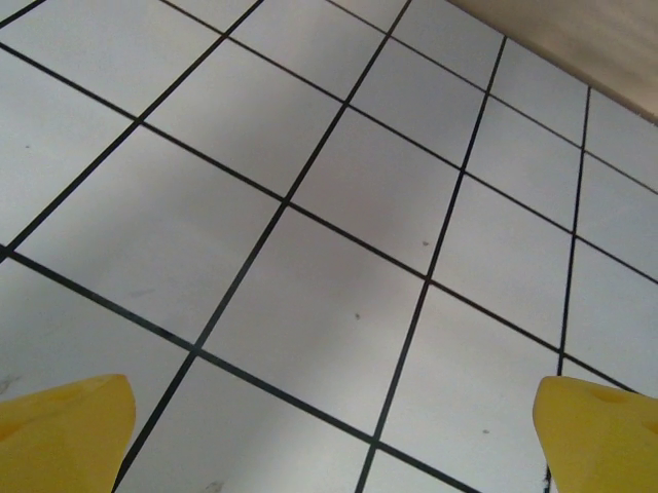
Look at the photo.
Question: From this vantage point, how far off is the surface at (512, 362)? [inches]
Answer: Around 9.6 inches.

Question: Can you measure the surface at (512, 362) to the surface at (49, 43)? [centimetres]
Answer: Around 34.1 centimetres.

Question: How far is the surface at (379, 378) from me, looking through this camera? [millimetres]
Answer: Around 217 millimetres.

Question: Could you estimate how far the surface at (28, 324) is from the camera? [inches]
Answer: Around 7.1 inches.

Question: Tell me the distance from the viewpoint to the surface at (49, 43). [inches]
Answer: Around 9.6 inches.

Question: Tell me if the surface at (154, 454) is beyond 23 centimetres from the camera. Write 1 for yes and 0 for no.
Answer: 0

